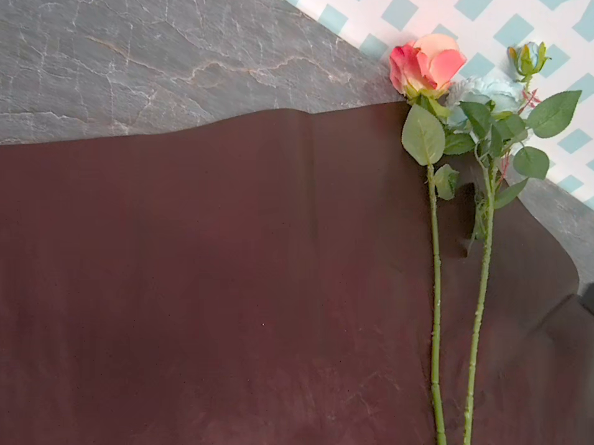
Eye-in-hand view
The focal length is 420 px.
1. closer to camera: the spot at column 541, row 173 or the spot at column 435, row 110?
The spot at column 541, row 173
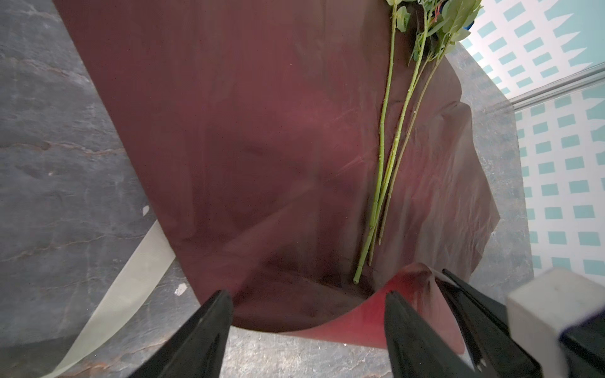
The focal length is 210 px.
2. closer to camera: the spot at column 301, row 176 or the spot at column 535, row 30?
The spot at column 301, row 176
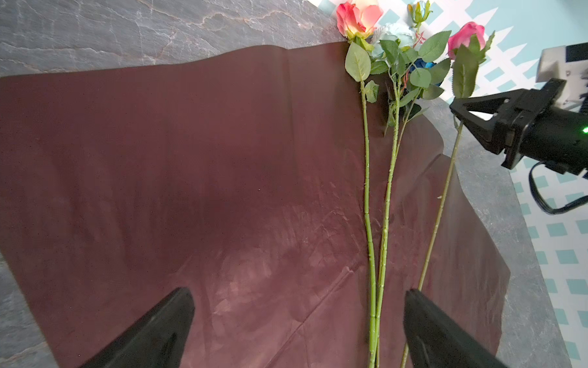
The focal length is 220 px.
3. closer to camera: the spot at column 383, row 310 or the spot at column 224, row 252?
The spot at column 224, row 252
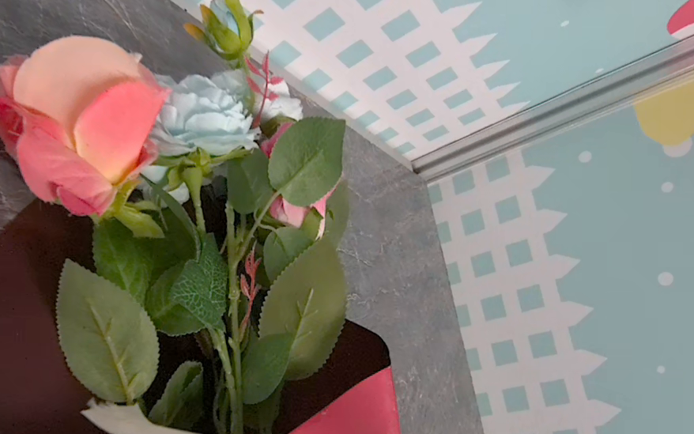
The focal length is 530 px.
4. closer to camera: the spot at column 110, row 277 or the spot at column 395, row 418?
The spot at column 110, row 277
